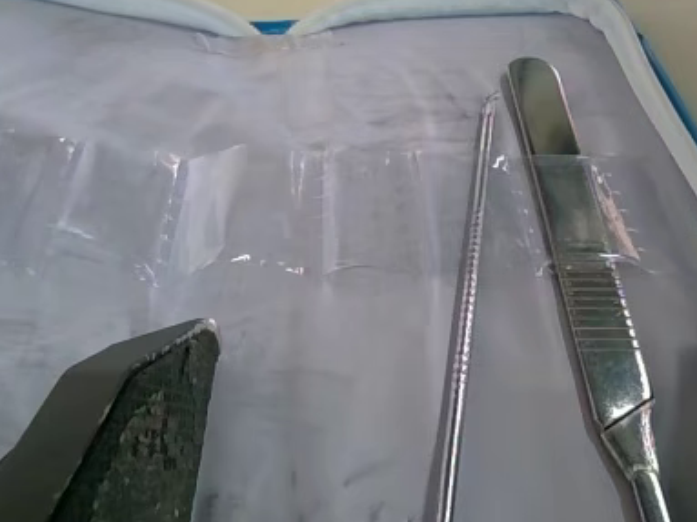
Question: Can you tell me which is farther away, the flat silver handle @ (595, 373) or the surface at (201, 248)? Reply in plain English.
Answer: The farther one is the surface at (201, 248).

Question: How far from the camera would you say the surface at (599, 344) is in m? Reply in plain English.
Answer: Maybe 0.100 metres.

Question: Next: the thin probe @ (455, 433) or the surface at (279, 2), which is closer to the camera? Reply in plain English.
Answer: Pretty sure it's the thin probe @ (455, 433).

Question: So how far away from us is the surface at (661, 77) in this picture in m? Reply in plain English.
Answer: Its depth is about 0.152 metres.

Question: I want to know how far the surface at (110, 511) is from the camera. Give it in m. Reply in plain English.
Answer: Looks like 0.065 metres.

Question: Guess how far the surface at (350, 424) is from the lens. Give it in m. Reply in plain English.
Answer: The depth is 0.095 metres.

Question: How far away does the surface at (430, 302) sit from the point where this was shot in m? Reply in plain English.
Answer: About 0.108 metres from the camera.

